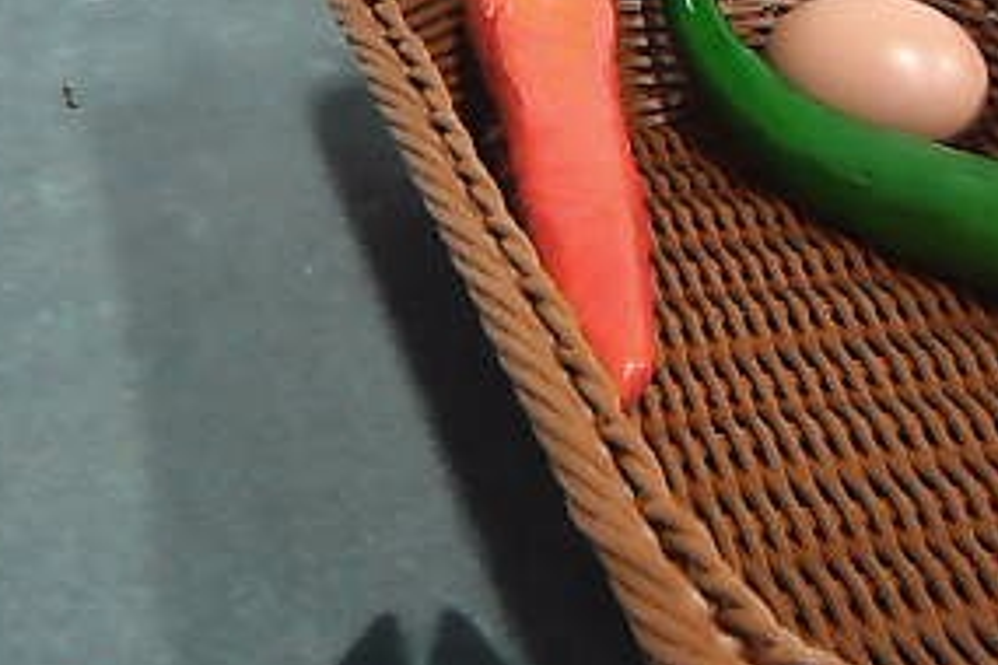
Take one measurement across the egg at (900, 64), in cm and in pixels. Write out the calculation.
Physical size ≈ 5.7 cm
Edge pixels: (782, 20), (985, 96)
Size in the image = √((985 − 782)² + (96 − 20)²) = 217 px
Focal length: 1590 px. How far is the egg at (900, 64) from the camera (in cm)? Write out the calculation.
Distance from the camera = focal length × physical size / size in the image = 1590 × 5.7 / 217 = 41.8 cm
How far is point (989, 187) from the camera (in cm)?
36.6
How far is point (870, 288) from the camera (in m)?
0.381
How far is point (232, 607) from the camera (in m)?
0.301
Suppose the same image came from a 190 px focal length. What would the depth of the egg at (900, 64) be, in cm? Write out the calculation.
Distance from the camera = focal length × physical size / size in the image = 190 × 5.7 / 217 = 5.0 cm
